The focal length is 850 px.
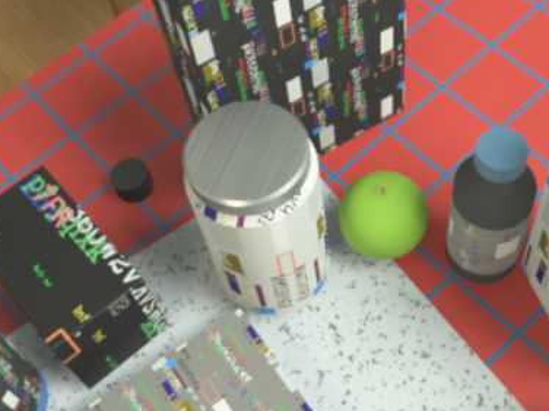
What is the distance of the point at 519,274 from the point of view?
1.903 ft

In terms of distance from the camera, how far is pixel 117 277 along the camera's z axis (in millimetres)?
529

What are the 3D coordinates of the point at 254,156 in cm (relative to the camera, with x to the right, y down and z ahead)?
(-1.1, -2.7, 47.3)

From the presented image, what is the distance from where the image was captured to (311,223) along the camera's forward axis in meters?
0.505

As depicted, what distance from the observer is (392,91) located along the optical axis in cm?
63.0

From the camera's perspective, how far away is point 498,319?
565 mm

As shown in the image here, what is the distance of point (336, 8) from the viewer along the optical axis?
0.527 m

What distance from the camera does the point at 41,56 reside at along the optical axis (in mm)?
1925

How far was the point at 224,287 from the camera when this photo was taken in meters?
0.587

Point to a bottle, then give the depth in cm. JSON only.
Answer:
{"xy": [491, 207], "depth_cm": 50.0}

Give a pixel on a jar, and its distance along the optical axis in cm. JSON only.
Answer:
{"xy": [259, 204], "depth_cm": 46.0}
